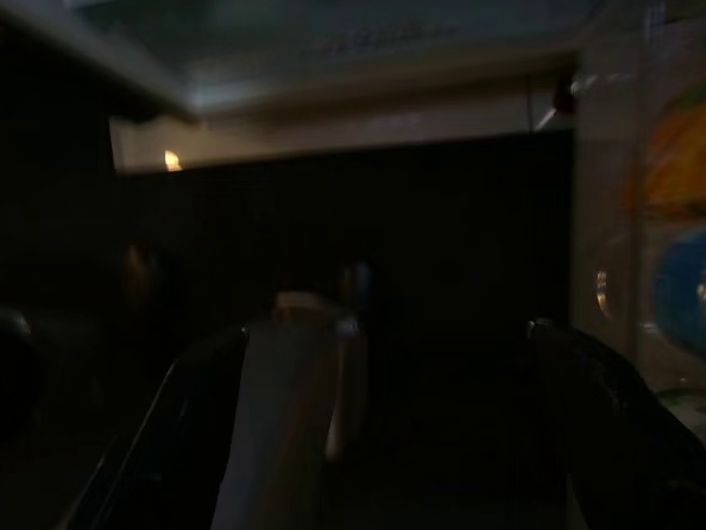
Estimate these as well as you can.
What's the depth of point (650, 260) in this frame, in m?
about 0.219 metres
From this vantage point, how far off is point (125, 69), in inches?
about 17.8 inches
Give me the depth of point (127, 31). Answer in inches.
about 16.2 inches
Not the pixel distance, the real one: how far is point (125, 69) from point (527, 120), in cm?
about 48.0 centimetres
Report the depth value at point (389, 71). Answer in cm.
about 55.8 centimetres
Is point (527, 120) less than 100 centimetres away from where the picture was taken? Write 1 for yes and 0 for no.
1
